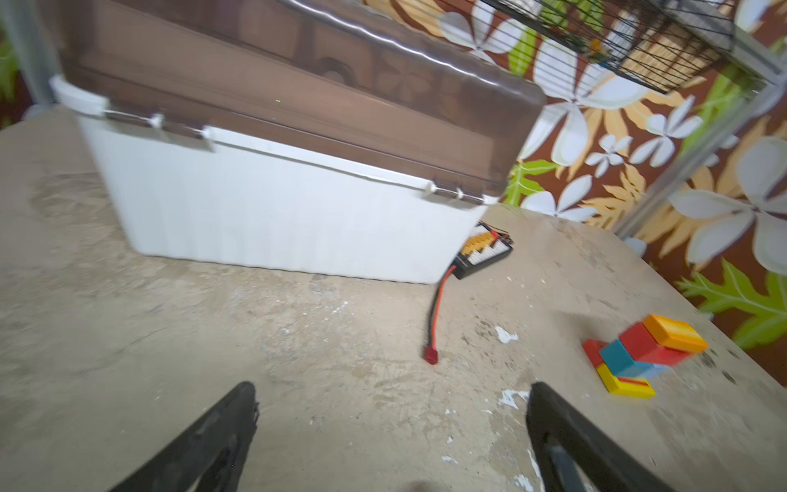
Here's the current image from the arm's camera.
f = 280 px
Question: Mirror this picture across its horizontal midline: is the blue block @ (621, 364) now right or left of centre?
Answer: Right

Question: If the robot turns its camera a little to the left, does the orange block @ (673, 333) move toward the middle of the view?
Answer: No

